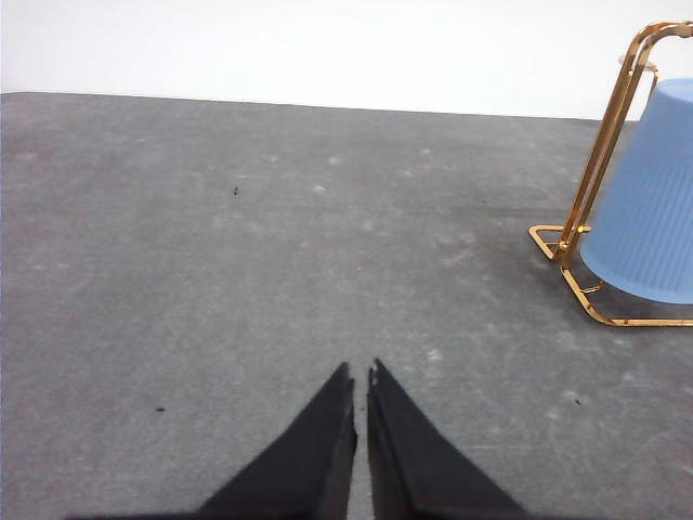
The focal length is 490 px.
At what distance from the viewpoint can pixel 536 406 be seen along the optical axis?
265 millimetres

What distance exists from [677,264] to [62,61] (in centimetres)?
70.8

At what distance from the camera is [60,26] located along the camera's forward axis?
23.94 inches

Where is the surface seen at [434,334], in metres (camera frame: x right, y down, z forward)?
(0.046, 0.047, 0.307)

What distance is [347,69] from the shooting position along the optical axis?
660mm

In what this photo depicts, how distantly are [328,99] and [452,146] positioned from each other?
197mm

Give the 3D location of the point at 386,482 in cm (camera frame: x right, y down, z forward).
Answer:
(0.5, 4.0, 8.7)

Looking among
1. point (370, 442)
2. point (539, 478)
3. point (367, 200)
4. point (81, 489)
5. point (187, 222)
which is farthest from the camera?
point (367, 200)

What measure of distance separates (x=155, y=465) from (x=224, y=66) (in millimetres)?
556

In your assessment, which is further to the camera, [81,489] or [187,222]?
[187,222]

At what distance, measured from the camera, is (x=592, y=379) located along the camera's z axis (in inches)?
11.21

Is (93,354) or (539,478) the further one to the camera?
(93,354)

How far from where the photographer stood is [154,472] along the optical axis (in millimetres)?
217

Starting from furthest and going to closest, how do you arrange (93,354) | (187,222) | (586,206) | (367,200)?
(367,200), (187,222), (586,206), (93,354)

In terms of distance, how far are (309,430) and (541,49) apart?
0.699 m

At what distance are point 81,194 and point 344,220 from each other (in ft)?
0.739

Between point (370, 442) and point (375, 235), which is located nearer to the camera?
point (370, 442)

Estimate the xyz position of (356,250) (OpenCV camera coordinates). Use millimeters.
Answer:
(-3, -7, 382)

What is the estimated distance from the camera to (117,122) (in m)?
0.574

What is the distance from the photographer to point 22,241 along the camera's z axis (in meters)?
0.357

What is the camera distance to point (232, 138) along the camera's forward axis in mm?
563

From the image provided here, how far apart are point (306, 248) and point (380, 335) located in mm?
109

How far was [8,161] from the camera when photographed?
0.464 meters
